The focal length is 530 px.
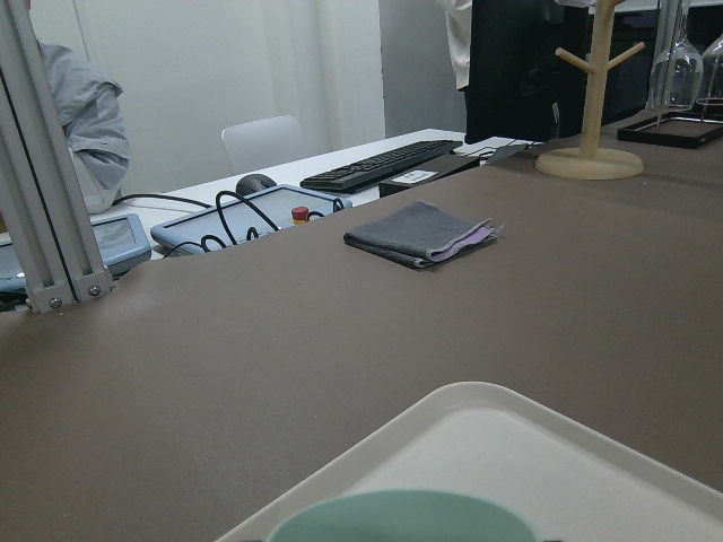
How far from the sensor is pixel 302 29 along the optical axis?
2385mm

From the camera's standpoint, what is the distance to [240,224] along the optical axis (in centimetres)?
88.6

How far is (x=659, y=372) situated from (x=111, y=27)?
2328mm

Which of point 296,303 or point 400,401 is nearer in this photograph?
point 400,401

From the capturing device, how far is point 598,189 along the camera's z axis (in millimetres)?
683

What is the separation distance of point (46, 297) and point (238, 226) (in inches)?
16.88

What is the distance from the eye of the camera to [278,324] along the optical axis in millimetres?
424

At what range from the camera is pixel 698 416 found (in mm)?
298

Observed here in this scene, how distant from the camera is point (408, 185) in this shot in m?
0.880

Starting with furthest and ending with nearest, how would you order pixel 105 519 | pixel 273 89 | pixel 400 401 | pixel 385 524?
1. pixel 273 89
2. pixel 400 401
3. pixel 105 519
4. pixel 385 524

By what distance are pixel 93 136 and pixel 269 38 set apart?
1.516 m

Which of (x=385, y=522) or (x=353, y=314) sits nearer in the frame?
(x=385, y=522)

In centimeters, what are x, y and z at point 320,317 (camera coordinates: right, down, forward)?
(-3.4, 3.6, 42.9)

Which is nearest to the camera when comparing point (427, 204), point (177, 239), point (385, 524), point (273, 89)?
point (385, 524)

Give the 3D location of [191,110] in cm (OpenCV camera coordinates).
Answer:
(-76.0, -73.2, 234.1)

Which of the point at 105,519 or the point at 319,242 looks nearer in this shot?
the point at 105,519

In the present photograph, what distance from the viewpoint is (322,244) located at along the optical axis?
572 mm

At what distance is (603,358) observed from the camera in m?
0.353

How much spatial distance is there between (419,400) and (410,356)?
0.058 metres

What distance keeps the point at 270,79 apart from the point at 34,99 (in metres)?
2.254

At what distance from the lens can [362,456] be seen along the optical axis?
0.280 m

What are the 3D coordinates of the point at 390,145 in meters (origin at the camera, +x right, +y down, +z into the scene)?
(0.079, -0.364, 1.480)

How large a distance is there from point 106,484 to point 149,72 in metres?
2.264
